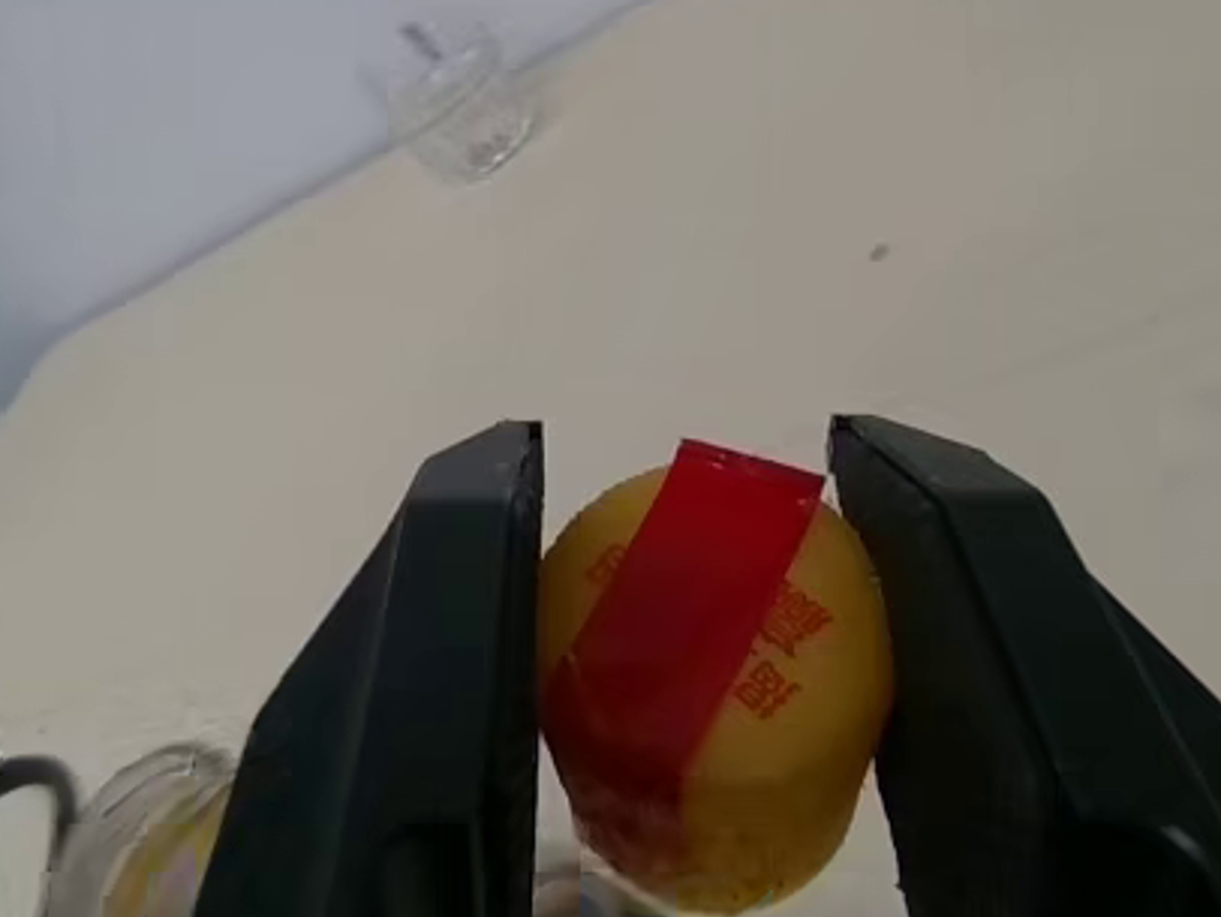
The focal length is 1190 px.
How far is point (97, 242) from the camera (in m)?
0.80
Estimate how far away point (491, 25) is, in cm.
64.1
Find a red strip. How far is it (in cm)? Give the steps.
Position in the image: (636, 690)
Edges: (594, 787), (747, 457)
Size in the image = √((747 - 594)² + (787 - 457)²) = 364 px
True size ≈ 2.5 cm
Depth = focal length × true size / size in the image = 1190 × 2.5 / 364 = 8.2 cm
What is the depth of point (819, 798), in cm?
7.6
